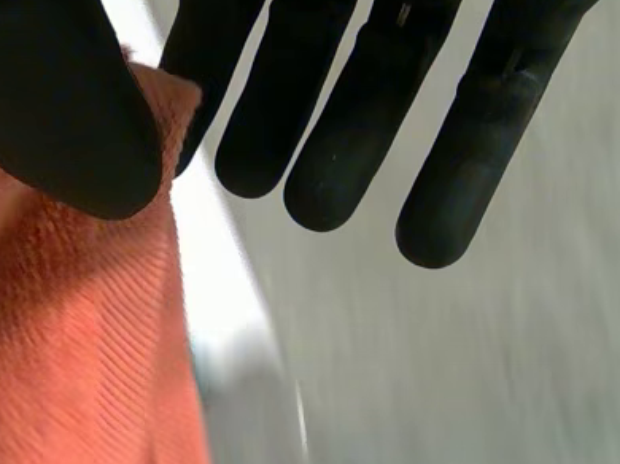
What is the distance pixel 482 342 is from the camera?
2.083ft

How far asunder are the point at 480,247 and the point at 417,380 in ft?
0.497

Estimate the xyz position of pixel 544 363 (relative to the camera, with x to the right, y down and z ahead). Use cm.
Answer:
(22.4, 12.7, 62.7)

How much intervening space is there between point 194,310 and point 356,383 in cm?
25.1

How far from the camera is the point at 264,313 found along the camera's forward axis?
2.094 feet

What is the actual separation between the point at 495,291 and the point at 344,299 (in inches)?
5.75

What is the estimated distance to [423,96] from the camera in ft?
1.984

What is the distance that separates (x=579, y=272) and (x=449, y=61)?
0.754ft

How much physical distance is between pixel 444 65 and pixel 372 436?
38.3 cm

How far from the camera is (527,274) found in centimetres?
61.6

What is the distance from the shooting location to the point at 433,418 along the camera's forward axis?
658 mm

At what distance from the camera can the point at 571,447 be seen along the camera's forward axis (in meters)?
0.637

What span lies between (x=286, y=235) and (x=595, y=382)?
1.073 feet

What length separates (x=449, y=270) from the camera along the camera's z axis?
2.065 feet

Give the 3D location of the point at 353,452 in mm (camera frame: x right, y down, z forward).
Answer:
(46, 239, 681)

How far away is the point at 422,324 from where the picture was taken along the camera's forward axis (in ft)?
2.109

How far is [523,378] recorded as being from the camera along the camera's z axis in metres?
0.634

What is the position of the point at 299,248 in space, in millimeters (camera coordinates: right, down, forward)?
(-12, 18, 652)
